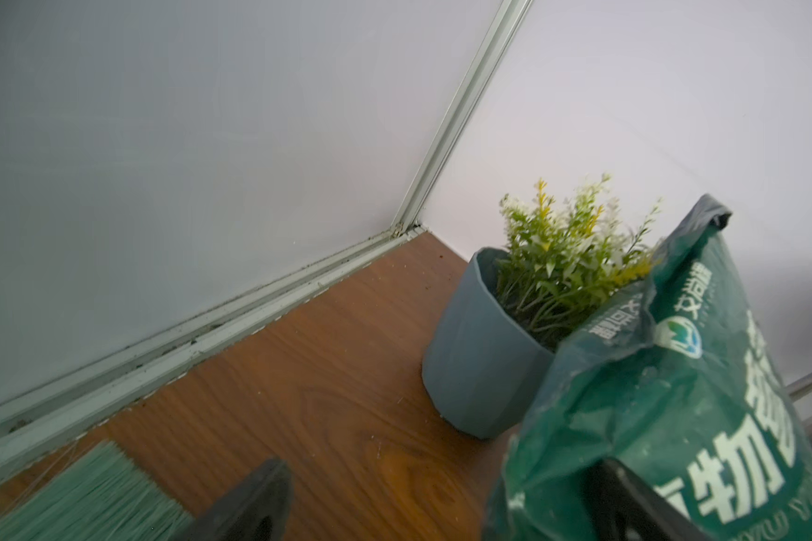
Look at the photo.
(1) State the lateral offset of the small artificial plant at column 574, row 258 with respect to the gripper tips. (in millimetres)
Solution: 92 millimetres to the right
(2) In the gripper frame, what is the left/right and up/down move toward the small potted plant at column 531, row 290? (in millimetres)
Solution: 70 millimetres to the right; 24 millimetres down
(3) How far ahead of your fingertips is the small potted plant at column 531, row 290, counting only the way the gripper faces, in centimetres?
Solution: 14.0 centimetres
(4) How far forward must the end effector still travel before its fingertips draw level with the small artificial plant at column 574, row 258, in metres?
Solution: 0.128 metres
